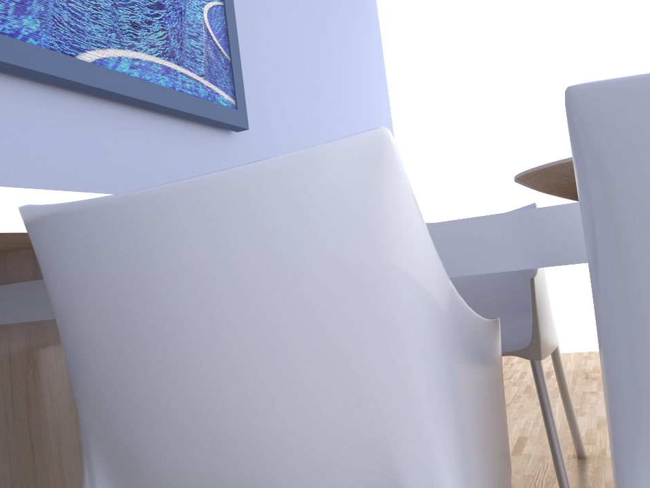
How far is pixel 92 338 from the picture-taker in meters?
0.61

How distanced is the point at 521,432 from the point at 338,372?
6.19 feet

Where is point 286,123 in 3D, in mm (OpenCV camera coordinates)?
(-164, -516, 2587)

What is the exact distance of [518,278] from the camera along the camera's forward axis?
1.86m

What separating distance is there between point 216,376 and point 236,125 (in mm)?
1646

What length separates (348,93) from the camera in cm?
329

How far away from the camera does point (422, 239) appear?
535 millimetres

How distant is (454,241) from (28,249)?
31.1 inches

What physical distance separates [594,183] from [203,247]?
313 mm

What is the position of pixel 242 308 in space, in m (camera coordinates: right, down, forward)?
(-0.07, 0.06, 0.52)

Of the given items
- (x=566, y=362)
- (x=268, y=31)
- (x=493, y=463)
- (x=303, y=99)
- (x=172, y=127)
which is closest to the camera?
(x=493, y=463)

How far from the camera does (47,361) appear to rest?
1089 mm

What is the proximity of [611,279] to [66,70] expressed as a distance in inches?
53.5

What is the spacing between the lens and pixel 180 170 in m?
1.89

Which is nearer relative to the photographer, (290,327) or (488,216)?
(290,327)

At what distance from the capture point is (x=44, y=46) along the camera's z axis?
1393 mm

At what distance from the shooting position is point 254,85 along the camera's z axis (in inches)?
93.7

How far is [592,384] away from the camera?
2731 millimetres

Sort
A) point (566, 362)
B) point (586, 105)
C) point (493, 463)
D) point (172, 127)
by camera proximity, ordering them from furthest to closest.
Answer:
1. point (566, 362)
2. point (172, 127)
3. point (493, 463)
4. point (586, 105)

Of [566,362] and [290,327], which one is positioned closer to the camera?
[290,327]

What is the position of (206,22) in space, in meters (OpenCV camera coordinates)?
(-0.39, -0.73, 2.01)

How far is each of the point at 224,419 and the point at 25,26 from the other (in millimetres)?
1178

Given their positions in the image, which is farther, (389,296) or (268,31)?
(268,31)
